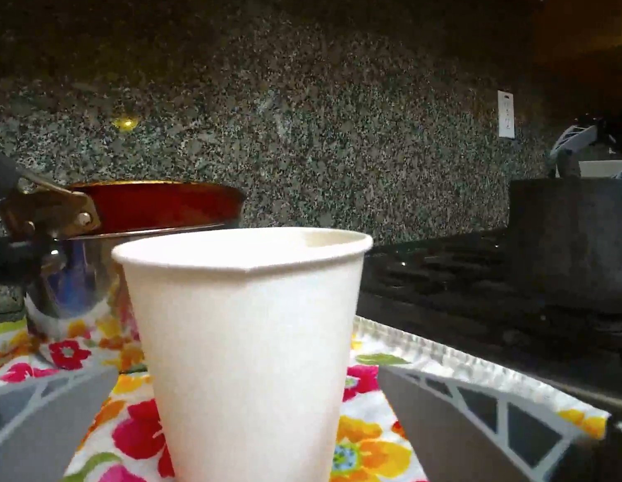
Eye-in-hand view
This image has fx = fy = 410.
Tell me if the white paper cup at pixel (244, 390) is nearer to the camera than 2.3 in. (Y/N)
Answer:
N
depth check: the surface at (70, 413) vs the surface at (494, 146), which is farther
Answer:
surface at (494, 146)
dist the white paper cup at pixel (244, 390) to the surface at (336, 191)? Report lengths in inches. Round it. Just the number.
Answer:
25
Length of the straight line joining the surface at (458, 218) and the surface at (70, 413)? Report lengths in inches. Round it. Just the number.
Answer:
37
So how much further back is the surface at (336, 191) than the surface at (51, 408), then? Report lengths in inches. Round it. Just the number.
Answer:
25
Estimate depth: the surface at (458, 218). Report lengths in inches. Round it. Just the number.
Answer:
37
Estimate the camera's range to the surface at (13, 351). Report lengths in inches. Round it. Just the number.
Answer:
11
